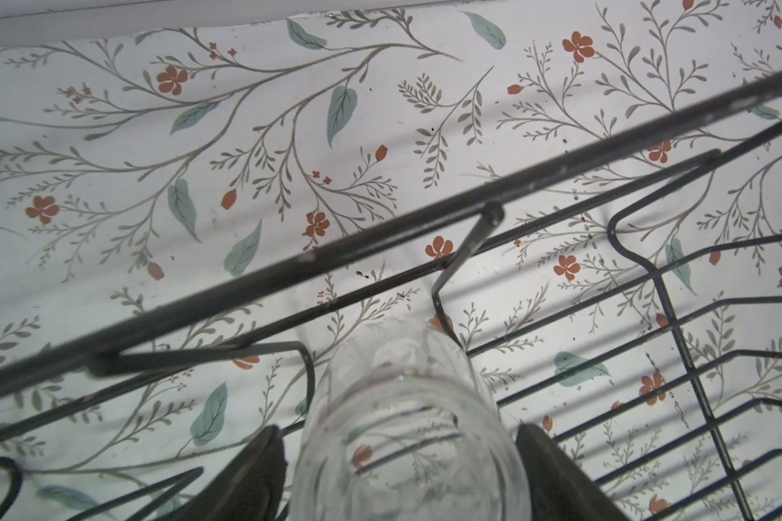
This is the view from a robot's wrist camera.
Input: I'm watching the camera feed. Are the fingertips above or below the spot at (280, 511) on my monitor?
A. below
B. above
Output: B
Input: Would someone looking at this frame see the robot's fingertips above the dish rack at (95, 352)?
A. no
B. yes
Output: A
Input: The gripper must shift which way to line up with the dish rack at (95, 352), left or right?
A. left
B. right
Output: A
